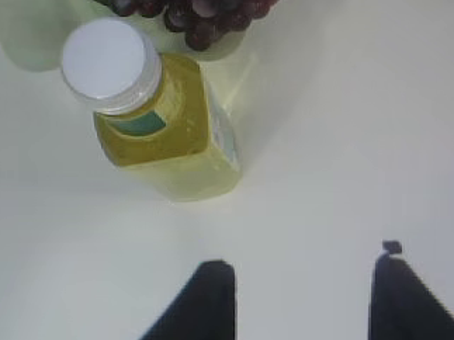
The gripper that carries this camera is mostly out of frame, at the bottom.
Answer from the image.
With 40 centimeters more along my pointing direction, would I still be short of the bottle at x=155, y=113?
No.
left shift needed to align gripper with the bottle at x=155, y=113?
Yes.
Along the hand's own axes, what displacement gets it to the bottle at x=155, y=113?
Left by 6.9 centimeters, down by 3.7 centimeters, forward by 21.2 centimeters.
